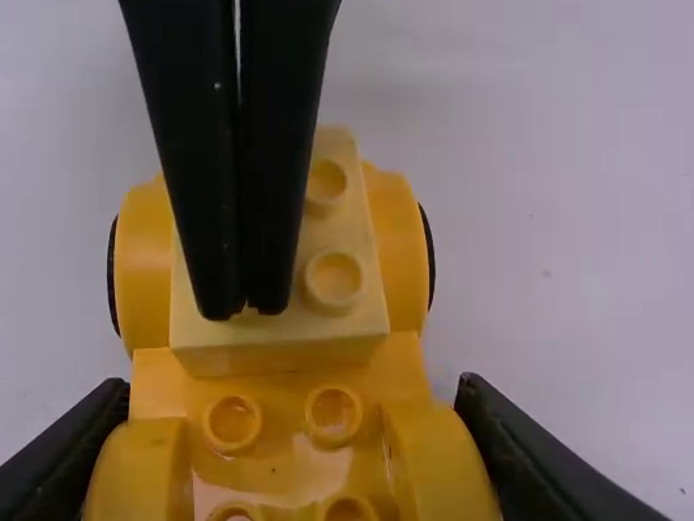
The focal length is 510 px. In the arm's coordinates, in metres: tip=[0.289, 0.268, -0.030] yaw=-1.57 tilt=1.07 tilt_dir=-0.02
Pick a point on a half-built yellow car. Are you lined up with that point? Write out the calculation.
Half-built yellow car: at (277, 474)
Spot straight below the gripper: (292, 406)
Gap right in the picture: about -0.003 m
Gap up in the picture: about -0.013 m
Picture right, in the arm's axes = (cos(yaw), sin(yaw)) = (cos(-1.57), sin(-1.57)) = (0.001, -1.000)
Picture up, in the arm's axes = (-sin(yaw), cos(yaw)) = (1.000, 0.001)
Move = gap right * picture right + gap up * picture up = -0.003 * (0.001, -1.000) + (-0.013) * (1.000, 0.001) = (-0.013, 0.003) m
Target = tip + move = (0.289, 0.268) + (-0.013, 0.003) = (0.276, 0.271) m
Length of the move = sqrt((-0.013)^2 + 0.003^2) = 0.013 m
Lined up (within 0.02 m)? 0.013 < 0.02, so yes
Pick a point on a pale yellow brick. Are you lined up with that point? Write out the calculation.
Pale yellow brick: at (313, 324)
Spot straight below the gripper: (292, 406)
Gap right in the picture: about 0.002 m
Gap up in the picture: about 0.005 m
Picture right, in the arm's axes = (cos(yaw), sin(yaw)) = (cos(-1.57), sin(-1.57)) = (0.001, -1.000)
Picture up, in the arm's axes = (-sin(yaw), cos(yaw)) = (1.000, 0.001)
Move = gap right * picture right + gap up * picture up = 0.002 * (0.001, -1.000) + 0.005 * (1.000, 0.001) = (0.005, -0.002) m
Target = tip + move = (0.289, 0.268) + (0.005, -0.002) = (0.294, 0.266) m
Length of the move = sqrt(0.005^2 + (-0.002)^2) = 0.005 m
Lined up (within 0.02 m)? 0.005 < 0.02, so yes
